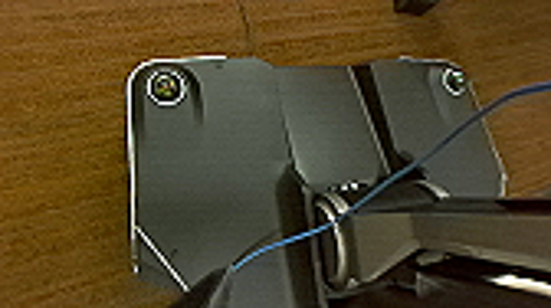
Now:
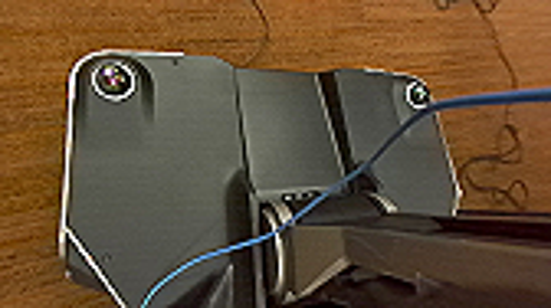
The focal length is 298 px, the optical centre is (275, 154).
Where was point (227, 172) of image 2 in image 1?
[277, 168]
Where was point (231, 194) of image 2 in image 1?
[283, 190]
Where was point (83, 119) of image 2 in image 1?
[141, 124]
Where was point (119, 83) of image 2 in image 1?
[170, 89]
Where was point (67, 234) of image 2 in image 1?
[136, 231]
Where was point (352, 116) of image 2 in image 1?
[391, 106]
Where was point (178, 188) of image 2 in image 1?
[233, 185]
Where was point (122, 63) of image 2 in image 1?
[172, 70]
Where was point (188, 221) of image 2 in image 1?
[244, 215]
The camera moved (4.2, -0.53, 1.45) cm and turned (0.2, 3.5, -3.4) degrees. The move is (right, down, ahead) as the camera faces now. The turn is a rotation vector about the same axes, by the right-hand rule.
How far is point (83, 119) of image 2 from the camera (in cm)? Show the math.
Same point in image 1: (141, 124)
Lens distortion: small
Corrected for the turn = (141, 124) rotated by (-0.2, -3.5, 3.4) degrees = (121, 115)
Disparity in x = 121 - 83 = 38 px
Pixels from centre = 121 - 275 = -154 px
Depth = (focal length * move right - pixels from centre * move ahead) / disparity = (298 * 4.2 - (-154) * 1.45) / 38 = (1251.6 - (-223.3)) / 38 = 1474.9 / 38 = 38.8 cm
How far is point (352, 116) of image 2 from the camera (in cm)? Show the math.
Same point in image 1: (391, 106)
Lens distortion: small
Corrected for the turn = (391, 106) rotated by (-0.2, -3.5, 3.4) degrees = (373, 114)
Disparity in x = 373 - 352 = 21 px
Pixels from centre = 373 - 275 = 98 px
Depth = (focal length * move right - pixels from centre * move ahead) / disparity = (298 * 4.2 - 98 * 1.45) / 21 = (1251.6 - 142.1) / 21 = 1109.5 / 21 = 52.8 cm
